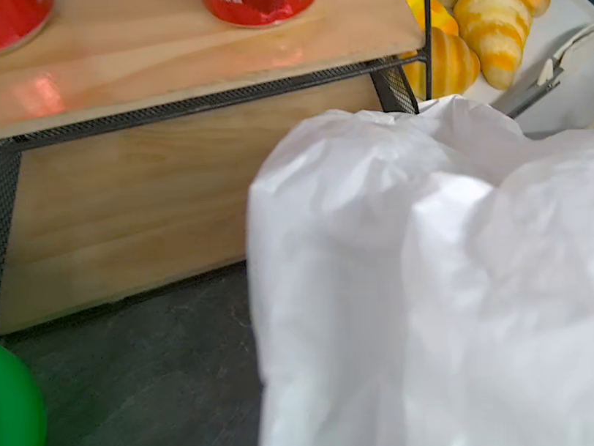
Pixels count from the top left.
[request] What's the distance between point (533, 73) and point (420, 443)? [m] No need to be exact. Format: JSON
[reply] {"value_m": 0.45}
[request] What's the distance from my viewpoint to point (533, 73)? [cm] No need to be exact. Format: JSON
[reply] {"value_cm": 44}
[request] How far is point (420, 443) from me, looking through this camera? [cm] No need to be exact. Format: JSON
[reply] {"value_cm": 8}
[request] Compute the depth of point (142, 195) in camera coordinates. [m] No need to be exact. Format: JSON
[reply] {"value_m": 0.44}
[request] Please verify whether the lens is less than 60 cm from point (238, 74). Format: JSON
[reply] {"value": true}
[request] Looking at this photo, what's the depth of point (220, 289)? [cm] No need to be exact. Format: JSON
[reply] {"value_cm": 40}
